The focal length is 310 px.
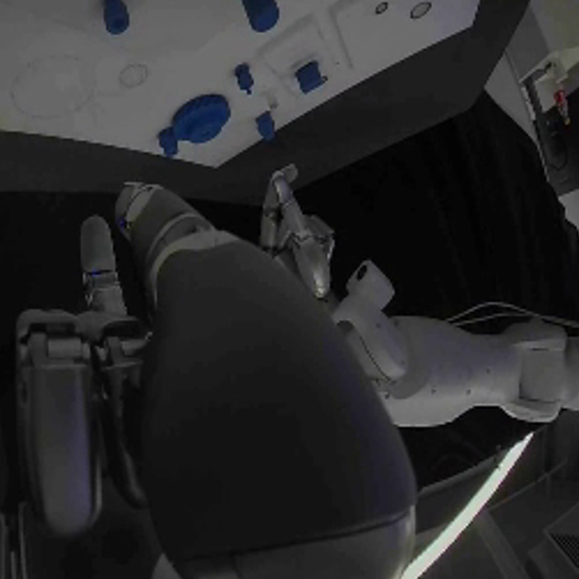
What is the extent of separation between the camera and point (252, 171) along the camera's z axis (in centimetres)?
57.5

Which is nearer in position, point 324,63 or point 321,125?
point 324,63

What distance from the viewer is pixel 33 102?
15.4cm

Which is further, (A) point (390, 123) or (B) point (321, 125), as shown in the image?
(A) point (390, 123)

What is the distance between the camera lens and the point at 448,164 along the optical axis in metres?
1.18

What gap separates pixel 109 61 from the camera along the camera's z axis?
16.7 centimetres

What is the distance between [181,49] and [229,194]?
502 millimetres

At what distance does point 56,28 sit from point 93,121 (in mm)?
107

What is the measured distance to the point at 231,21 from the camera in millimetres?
176

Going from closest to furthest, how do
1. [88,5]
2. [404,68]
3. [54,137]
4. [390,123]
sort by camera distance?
[88,5] → [54,137] → [404,68] → [390,123]

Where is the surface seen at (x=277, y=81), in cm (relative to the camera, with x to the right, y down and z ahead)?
(-0.2, -17.1, 30.0)

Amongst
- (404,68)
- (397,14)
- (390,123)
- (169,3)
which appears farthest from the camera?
(390,123)

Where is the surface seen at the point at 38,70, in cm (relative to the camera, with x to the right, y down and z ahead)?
(-15.2, -11.9, 13.3)

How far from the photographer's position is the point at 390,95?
0.46 metres

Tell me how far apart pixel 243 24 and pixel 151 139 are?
0.15 m

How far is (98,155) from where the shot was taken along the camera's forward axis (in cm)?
27.4

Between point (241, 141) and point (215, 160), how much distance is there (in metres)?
0.05

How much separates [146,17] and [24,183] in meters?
0.23

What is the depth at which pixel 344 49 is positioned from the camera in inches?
11.17

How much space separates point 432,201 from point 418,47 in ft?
3.06

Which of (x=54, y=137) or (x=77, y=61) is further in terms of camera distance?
(x=54, y=137)

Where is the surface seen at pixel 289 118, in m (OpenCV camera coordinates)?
(0.008, -0.182, 0.402)

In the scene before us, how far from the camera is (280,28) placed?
8.78 inches
